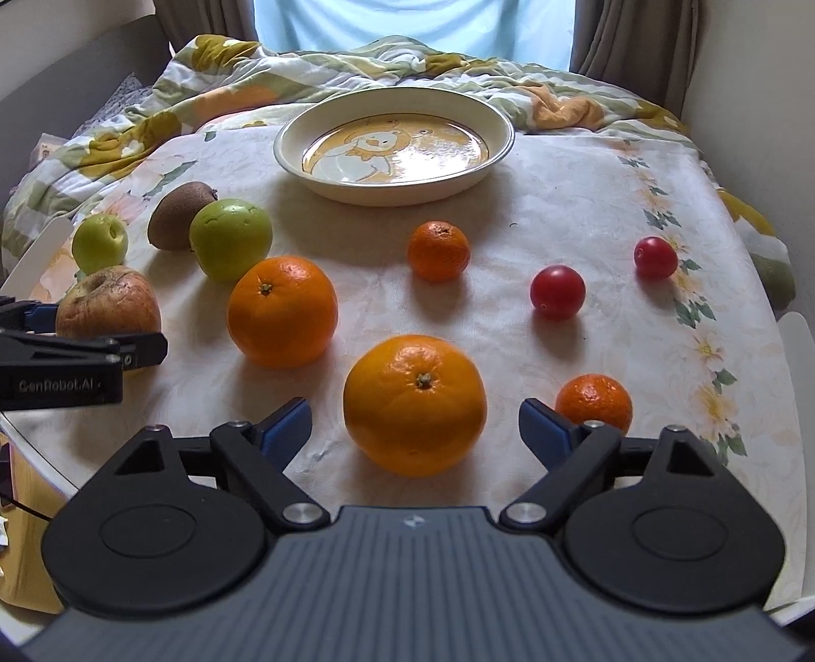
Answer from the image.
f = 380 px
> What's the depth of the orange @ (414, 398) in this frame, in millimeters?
129 millimeters.
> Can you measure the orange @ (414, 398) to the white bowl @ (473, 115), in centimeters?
28.9 centimeters.
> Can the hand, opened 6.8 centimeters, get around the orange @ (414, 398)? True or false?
True.
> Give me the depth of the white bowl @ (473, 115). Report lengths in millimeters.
316 millimeters.
